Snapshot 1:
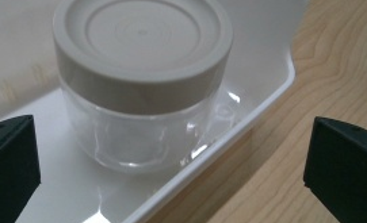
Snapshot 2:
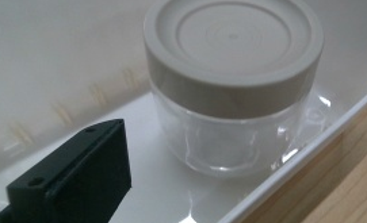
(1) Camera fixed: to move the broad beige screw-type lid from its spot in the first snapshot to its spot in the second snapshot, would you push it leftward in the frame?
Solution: No
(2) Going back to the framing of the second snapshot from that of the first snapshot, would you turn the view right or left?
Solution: Left
